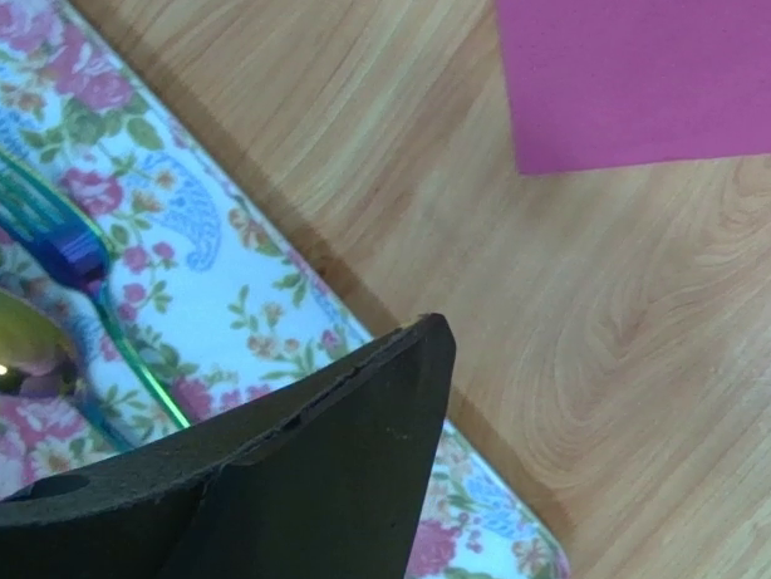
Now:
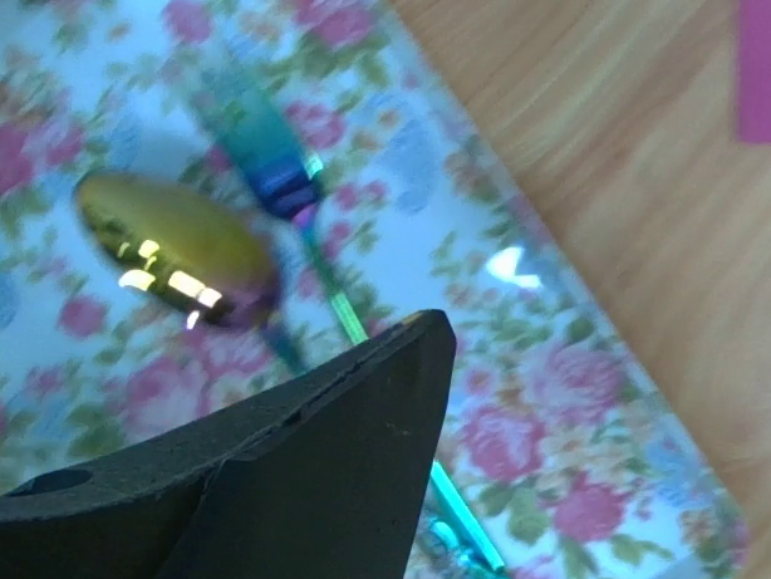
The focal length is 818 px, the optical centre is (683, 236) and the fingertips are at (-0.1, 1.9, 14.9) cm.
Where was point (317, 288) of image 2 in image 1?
[117, 352]
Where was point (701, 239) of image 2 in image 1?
[496, 274]
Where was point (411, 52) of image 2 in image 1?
[167, 114]
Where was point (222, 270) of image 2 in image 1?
[21, 343]
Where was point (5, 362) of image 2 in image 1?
out of view
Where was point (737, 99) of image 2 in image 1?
[513, 131]
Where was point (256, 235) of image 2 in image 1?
[49, 306]
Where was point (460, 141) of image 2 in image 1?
[234, 197]
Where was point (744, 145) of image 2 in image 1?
[526, 176]
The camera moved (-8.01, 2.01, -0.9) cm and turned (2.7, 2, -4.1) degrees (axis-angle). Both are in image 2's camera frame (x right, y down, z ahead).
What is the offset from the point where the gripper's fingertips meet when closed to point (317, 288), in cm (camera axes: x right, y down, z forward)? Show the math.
Same point in image 1: (117, 352)
Lens distortion: small
Corrected for the turn = (117, 352) rotated by (-2.7, -2, 4.1) degrees = (61, 352)
Parallax in x = 61 - 317 = -256 px
Pixels from centre = 61 - 683 = -622 px
Depth = (focal length * move right - pixels from centre * move ahead) / parallax = (818 * (-8.01) - (-622) * (-0.9)) / (-256) = (-6552.18 - 559.8) / (-256) = -7111.98 / (-256) = 27.8 cm
Right of the camera = (x - centre x) * depth / focal length = (317 - 683) * 27.8 / 818 = -12.4 cm
Down from the camera = (y - centre y) * depth / focal length = (288 - 236) * 27.8 / 818 = 1.8 cm
From the fingertips = (right, down, depth) - fingertips = (-12.4, 1.8, 27.8) - (-0.1, 1.9, 14.9) = (-12.3, -0.1, 12.9) cm
Between the fingers? no
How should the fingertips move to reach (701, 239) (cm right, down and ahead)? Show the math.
Same point in image 1: (496, 274)
Lens distortion: small
Corrected for the turn = (496, 274) rotated by (-2.7, -2, 4.1) degrees = (461, 299)
Parallax in x = 461 - 701 = -240 px
Pixels from centre = 461 - 683 = -222 px
Depth = (focal length * move right - pixels from centre * move ahead) / parallax = (818 * (-8.01) - (-222) * (-0.9)) / (-240) = (-6552.18 - 199.8) / (-240) = -6751.98 / (-240) = 28.1 cm
Right of the camera = (x - centre x) * depth / focal length = (701 - 683) * 28.1 / 818 = 0.6 cm
Down from the camera = (y - centre y) * depth / focal length = (239 - 236) * 28.1 / 818 = 0.1 cm
From the fingertips = (right, down, depth) - fingertips = (0.6, 0.1, 28.1) - (-0.1, 1.9, 14.9) = (0.7, -1.8, 13.2) cm
Between the fingers? no
